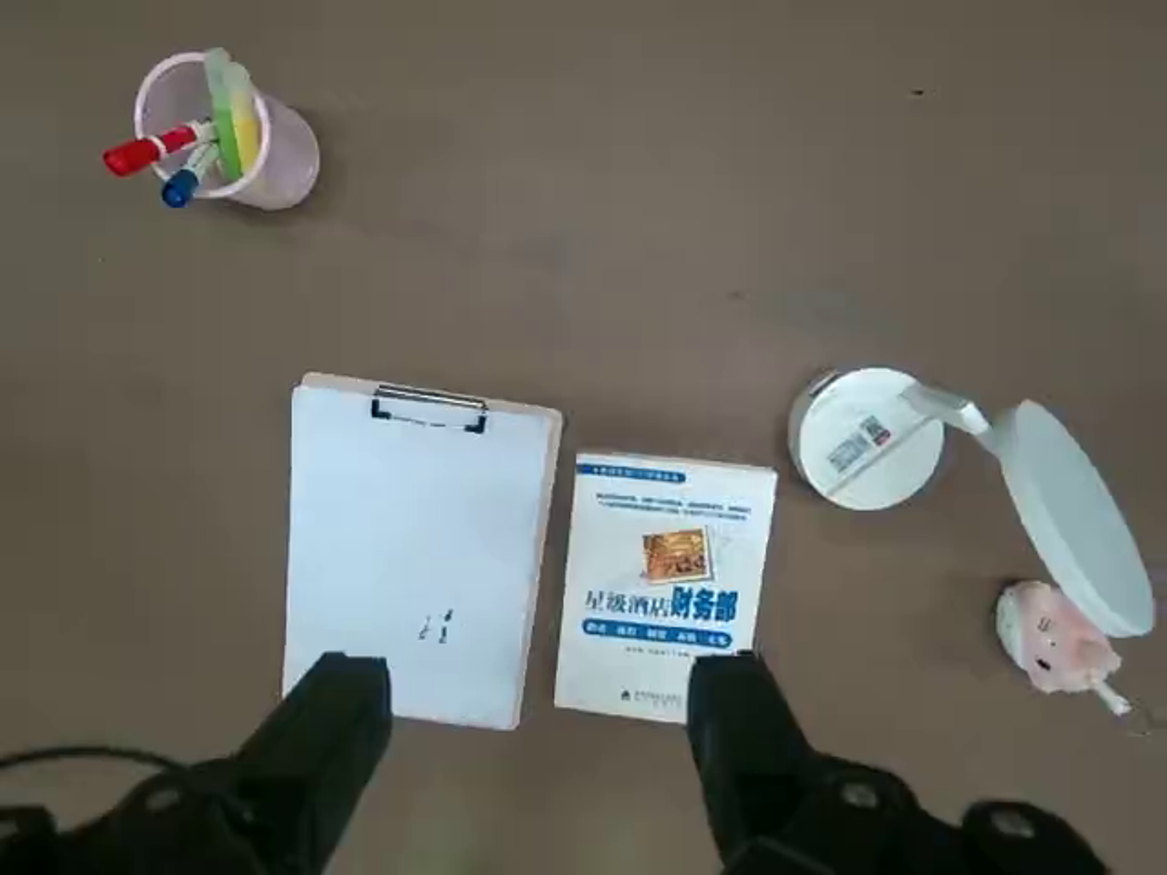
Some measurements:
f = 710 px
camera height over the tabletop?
The camera is at 59.5 centimeters.

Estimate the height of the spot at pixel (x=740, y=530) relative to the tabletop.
Its height is 1.7 centimeters.

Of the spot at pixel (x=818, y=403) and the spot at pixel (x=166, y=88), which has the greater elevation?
It's the spot at pixel (x=166, y=88).

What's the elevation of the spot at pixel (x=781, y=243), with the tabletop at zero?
Its height is 0.0 centimeters.

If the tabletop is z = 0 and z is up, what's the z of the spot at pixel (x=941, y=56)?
Its height is 0.0 centimeters.

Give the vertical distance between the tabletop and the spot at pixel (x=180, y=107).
Its height is 5.9 centimeters.

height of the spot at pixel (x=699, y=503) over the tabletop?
Its height is 1.7 centimeters.

